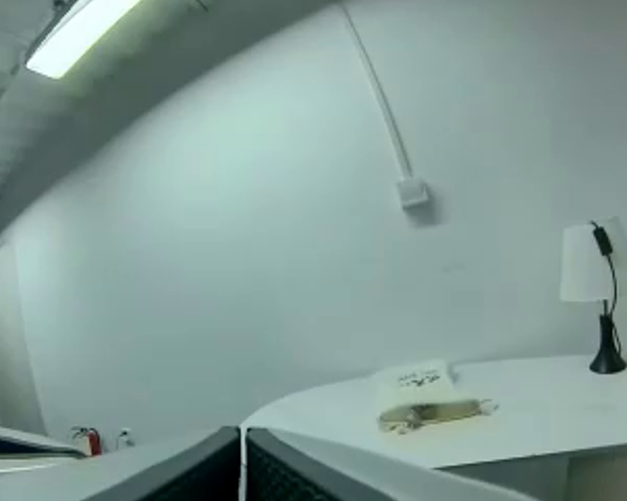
From where this photo was taken, how far away is the spot at (123, 129)? [meters] Answer in a sentence.
It's roughly 1.48 meters from the lens.
Can you tell if the spot at (358, 94) is closer to the camera than the spot at (98, 356)? Answer yes or no.
Yes.
Compare the depth of the spot at (30, 310) and the spot at (104, 285). Which is farther? Answer in a sentence.
The spot at (30, 310) is the farther one.
Of the spot at (304, 175) and the spot at (48, 223), which has the smaller depth? Tell me briefly.
Closer: the spot at (304, 175)
how far the spot at (104, 285) from the spot at (98, 356)
[meters] Answer in a sentence.
They're about 0.46 meters apart.
What is the direct line distance between the spot at (48, 223) and the spot at (304, 175)? [meters] Tell me briefly.
Straight line: 1.90 meters.
